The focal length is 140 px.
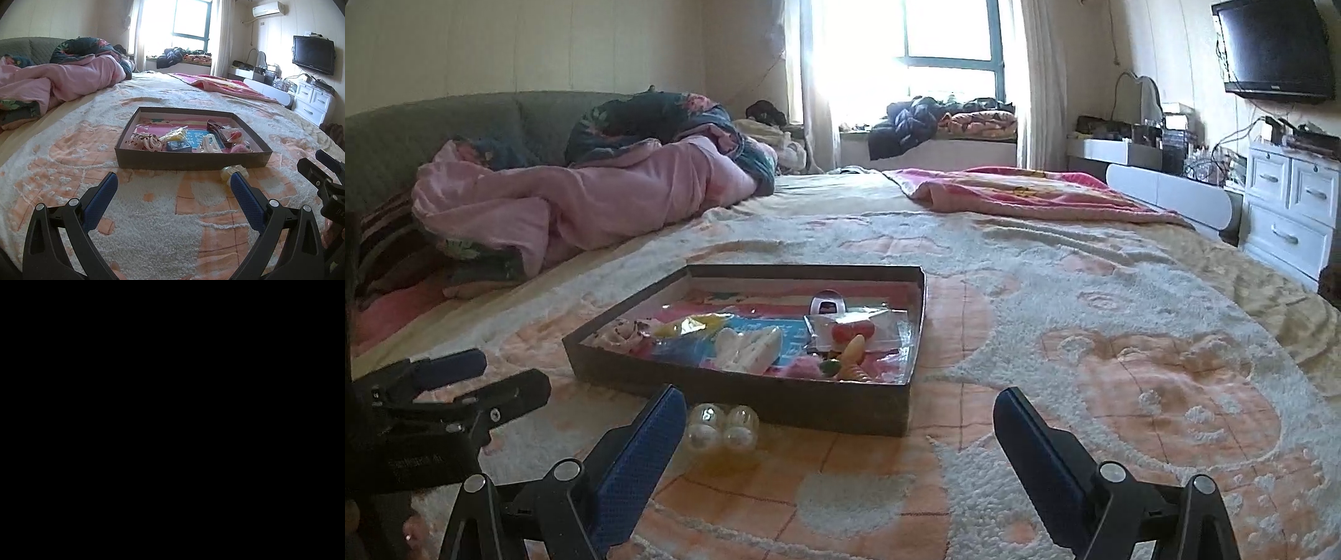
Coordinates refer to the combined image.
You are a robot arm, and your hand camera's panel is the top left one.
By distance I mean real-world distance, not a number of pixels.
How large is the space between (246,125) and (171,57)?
8.839 ft

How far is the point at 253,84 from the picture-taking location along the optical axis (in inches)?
76.45

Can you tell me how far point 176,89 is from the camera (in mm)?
781

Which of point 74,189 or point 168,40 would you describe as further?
point 168,40

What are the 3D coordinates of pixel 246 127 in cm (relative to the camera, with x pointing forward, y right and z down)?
(34.4, 20.2, -3.4)

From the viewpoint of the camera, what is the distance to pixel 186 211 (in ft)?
0.529

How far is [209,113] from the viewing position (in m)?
0.421

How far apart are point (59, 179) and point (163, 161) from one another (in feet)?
0.616

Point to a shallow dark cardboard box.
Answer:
(191, 161)

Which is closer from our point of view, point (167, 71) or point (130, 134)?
point (130, 134)

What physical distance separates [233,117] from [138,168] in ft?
1.102

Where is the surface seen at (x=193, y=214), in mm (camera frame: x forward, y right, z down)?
(158, 27, 96)

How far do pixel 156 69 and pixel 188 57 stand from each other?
0.743 metres

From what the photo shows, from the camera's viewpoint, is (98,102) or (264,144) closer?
(264,144)

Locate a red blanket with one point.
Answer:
[229, 87]

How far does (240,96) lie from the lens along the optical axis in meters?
0.858

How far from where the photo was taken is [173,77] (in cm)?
140.4

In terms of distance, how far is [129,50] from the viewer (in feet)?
7.196

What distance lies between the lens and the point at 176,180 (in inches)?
8.36
